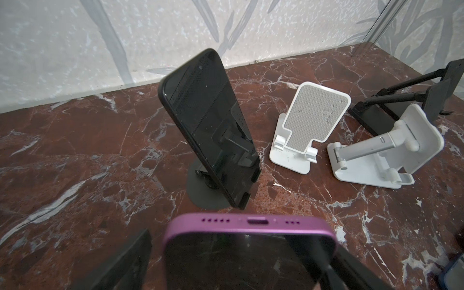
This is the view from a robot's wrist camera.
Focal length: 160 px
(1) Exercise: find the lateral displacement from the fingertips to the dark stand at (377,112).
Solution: right by 32.1 centimetres
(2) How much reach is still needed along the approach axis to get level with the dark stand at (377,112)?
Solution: 28.3 centimetres
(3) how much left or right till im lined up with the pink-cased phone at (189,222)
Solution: left by 1.5 centimetres
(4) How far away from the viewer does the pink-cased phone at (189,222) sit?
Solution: 5.8 centimetres
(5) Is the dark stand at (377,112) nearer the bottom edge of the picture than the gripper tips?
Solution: no
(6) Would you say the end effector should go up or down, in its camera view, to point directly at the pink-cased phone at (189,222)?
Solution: up
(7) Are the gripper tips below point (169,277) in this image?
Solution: no
